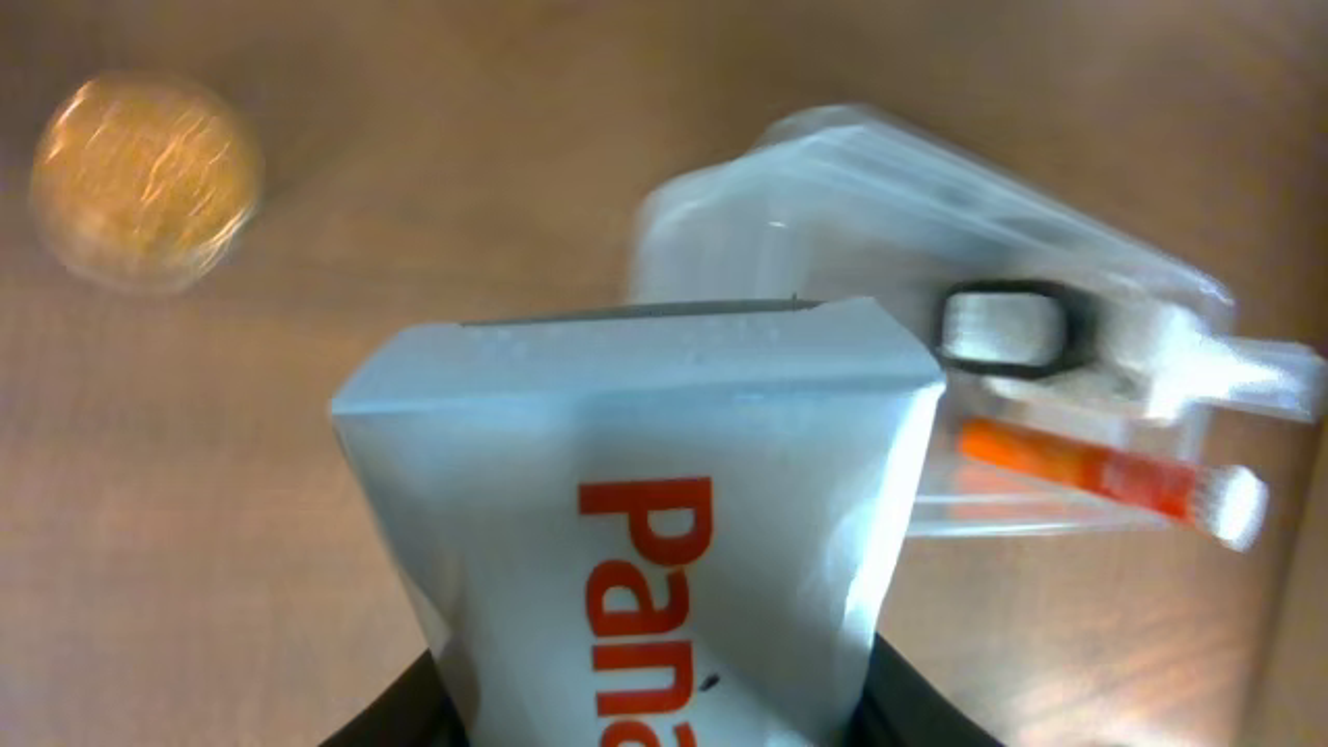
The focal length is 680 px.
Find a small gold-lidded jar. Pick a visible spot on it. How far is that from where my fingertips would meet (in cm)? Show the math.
Where the fingertips would meet: pixel (659, 612), depth ≈ 9.5 cm
Small gold-lidded jar: pixel (150, 158), depth ≈ 15.4 cm
Forward = object depth - fingertip depth = 15.4 - 9.5 = 5.9 cm
Right of the fingertips ≈ -11.8 cm
Down from the fingertips ≈ -8.3 cm
Straight-line distance = √(forward² + right² + down²) = √(5.9² + (-11.8)² + (-8.3)²) = 15.6 cm
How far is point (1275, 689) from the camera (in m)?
0.80
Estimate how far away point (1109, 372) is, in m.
0.33
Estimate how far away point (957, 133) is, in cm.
36.7
